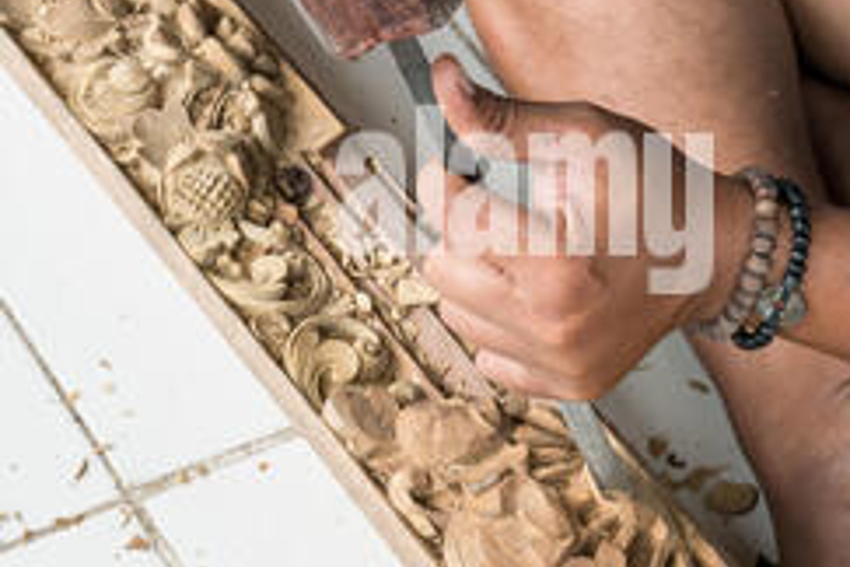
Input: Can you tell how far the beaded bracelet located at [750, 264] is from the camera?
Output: 1.04 meters.
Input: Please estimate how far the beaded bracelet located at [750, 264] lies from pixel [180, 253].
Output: 0.35 meters.
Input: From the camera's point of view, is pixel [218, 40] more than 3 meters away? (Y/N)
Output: N.
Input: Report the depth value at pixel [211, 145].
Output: 1.31 meters.
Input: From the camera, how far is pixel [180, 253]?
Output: 1.30 meters.
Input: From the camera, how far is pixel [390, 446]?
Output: 1.23 meters.
